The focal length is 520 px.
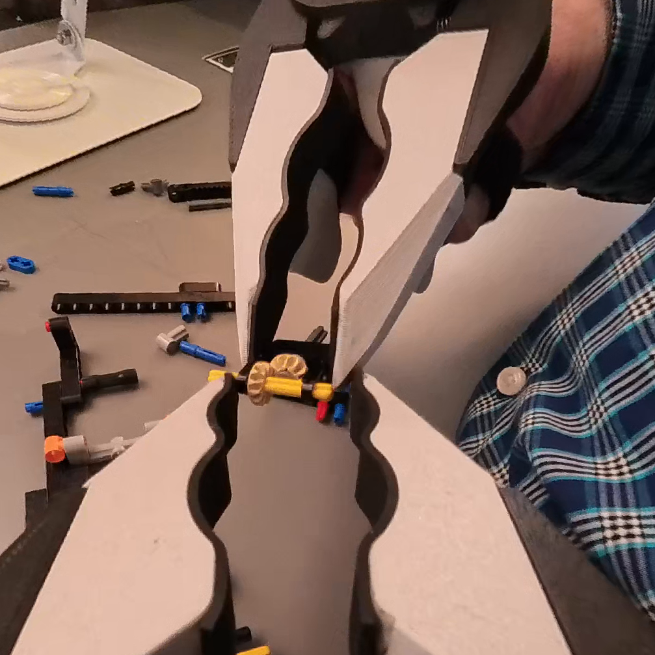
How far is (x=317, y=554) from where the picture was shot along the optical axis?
19.3 centimetres

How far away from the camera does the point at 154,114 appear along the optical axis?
436 millimetres

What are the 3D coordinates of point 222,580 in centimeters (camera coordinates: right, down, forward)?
(-1.5, 3.7, 6.9)

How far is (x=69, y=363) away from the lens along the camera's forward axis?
23.8 centimetres

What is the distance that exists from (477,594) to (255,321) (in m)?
0.108

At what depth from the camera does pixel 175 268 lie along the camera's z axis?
0.312 m

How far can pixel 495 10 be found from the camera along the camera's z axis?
0.538ft

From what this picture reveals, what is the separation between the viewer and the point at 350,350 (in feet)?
0.489

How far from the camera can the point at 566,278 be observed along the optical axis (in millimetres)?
359

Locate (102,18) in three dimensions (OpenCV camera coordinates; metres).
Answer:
(-0.225, -0.291, 0.578)

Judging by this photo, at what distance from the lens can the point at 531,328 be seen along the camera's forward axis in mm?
199

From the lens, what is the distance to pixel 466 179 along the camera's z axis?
0.154 meters

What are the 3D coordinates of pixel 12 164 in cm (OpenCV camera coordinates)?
(-20.8, -10.1, 36.1)
